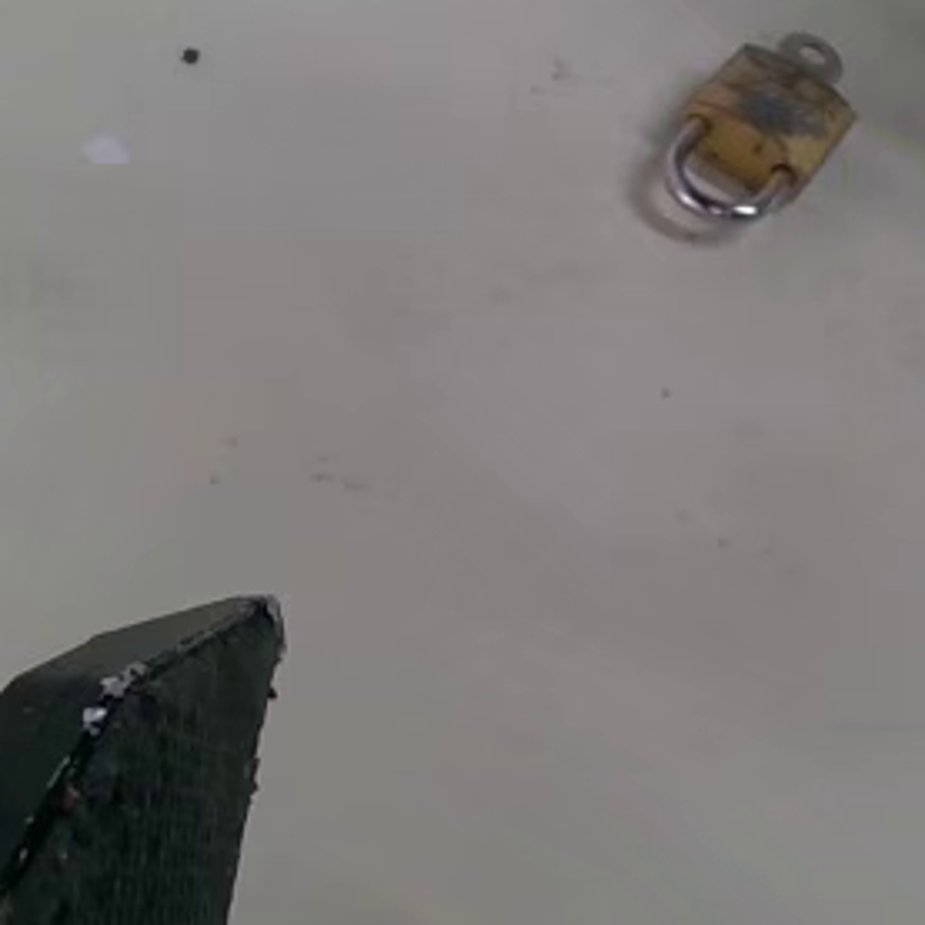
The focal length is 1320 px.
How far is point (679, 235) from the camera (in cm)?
19.6
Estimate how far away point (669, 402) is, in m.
0.179
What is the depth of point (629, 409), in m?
0.176
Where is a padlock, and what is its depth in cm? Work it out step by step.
Pixel: (753, 128)
Edges: (707, 78), (809, 179)
Span in the image = sqrt((809 - 707)^2 + (179 - 78)^2) = 144 px
Physical span ≈ 2.4 cm
Distance = focal length * physical span / span in the image = 1320 * 2.4 / 144 = 22.0 cm
